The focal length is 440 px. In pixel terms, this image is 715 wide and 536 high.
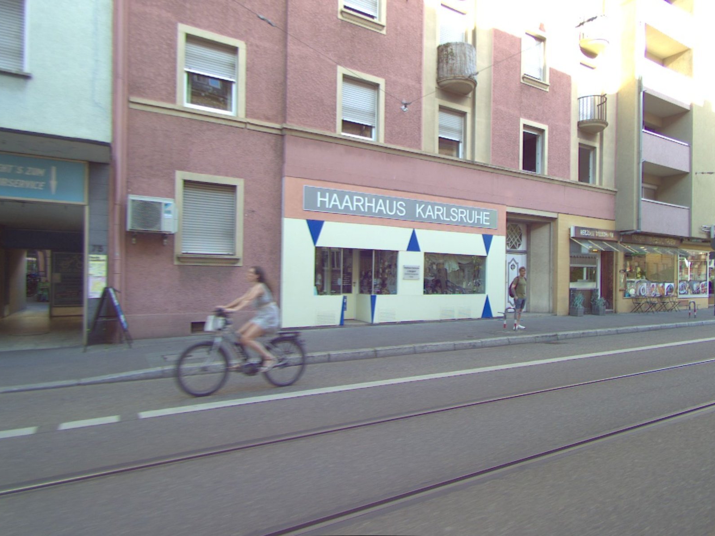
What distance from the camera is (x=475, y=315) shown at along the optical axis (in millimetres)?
14358

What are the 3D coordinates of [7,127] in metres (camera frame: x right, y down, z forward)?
(-5.97, -2.31, 7.70)

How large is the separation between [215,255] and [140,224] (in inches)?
69.0

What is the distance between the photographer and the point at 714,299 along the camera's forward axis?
2291 centimetres

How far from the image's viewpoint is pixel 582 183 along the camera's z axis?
1714 cm

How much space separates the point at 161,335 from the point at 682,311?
63.3 ft

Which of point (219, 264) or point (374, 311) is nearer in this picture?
point (219, 264)

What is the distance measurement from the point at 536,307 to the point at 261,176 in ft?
37.0

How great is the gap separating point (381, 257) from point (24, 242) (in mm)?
22136

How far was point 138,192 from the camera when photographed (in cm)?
951

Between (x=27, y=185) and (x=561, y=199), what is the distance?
1625 cm

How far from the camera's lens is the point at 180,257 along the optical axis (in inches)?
394

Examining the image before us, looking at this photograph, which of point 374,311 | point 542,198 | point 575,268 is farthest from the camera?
point 575,268

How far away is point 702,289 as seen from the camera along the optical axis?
22.2 meters

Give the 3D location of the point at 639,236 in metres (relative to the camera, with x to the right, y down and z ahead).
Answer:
(12.33, -1.35, 18.88)

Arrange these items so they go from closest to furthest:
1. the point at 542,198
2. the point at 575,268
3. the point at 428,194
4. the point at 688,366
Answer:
the point at 688,366, the point at 428,194, the point at 542,198, the point at 575,268

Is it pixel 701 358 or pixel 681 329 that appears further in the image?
pixel 681 329

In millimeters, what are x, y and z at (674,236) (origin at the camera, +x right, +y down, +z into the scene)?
(14930, -1439, 20320)

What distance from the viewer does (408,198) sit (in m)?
13.0

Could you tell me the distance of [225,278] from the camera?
10513 mm

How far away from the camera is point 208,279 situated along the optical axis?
408 inches

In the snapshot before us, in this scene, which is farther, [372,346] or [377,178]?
[377,178]

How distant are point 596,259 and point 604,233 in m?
1.39
